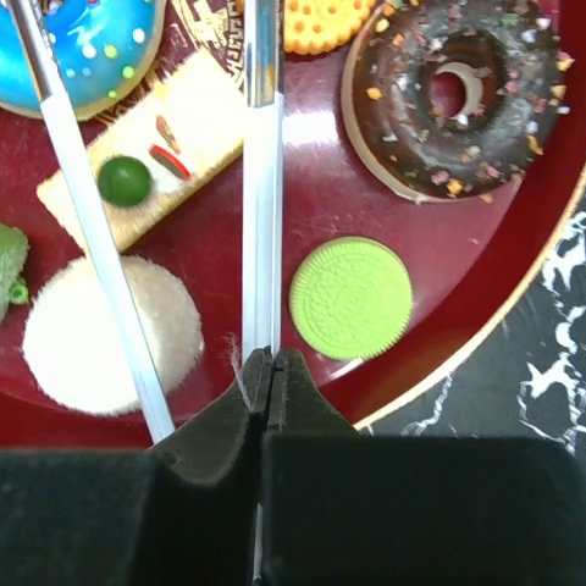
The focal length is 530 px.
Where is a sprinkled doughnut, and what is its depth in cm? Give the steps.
Location: (443, 158)
Edges: (342, 100), (560, 100)
Apparent size = 560 - 342 = 218 px
Actual size ~ 6.6 cm
Distance = focal length * actual size / apparent size = 530 * 6.6 / 218 = 16.0 cm
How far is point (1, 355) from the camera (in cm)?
19.2
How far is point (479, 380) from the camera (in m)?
0.212
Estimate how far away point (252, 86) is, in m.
0.142
